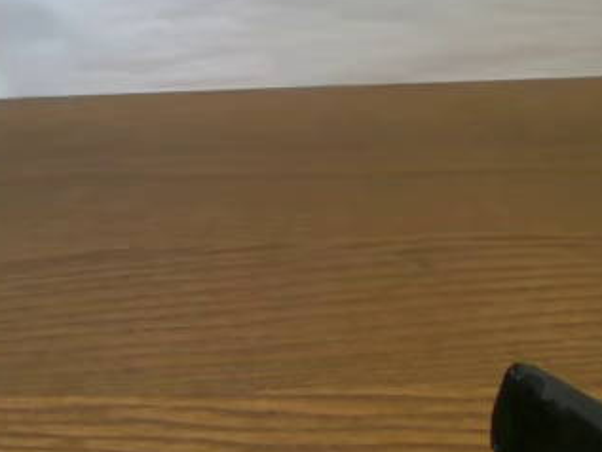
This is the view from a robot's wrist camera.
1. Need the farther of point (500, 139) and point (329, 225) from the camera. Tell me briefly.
It's point (500, 139).
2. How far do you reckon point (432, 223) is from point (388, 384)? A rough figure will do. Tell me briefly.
I get 15 centimetres.
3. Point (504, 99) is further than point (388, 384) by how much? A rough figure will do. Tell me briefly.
30 centimetres behind.
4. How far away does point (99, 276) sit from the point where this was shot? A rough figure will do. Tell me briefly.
It's 38 centimetres away.
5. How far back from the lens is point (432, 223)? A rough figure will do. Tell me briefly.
Estimated at 45 centimetres.
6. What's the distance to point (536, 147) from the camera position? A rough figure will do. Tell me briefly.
Roughly 54 centimetres.
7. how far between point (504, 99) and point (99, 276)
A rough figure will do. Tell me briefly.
approx 42 centimetres
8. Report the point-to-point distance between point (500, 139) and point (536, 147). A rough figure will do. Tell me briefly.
Just about 3 centimetres.
